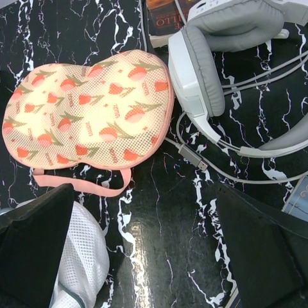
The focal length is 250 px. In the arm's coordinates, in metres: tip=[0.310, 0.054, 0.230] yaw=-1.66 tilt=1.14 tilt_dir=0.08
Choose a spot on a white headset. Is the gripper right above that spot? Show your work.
White headset: at (201, 71)
Going straight down, the gripper lands at: (200, 205)
Gap right in the image ≈ 0.025 m
Gap up in the image ≈ 0.142 m
Image right, in the arm's axes = (cos(yaw), sin(yaw)) = (cos(-1.66), sin(-1.66)) = (-0.089, -0.996)
Image up, in the arm's axes = (-sin(yaw), cos(yaw)) = (0.996, -0.089)
Move = gap right · image right + gap up · image up = 0.025 · (-0.089, -0.996) + 0.142 · (0.996, -0.089) = (0.139, -0.038) m
Goal = tip + move = (0.310, 0.054) + (0.139, -0.038) = (0.449, 0.016) m
Length of the move = √(0.139² + (-0.038)²) = 0.144 m
Lined up (within 0.02 m)? 0.144 ≥ 0.02, so no
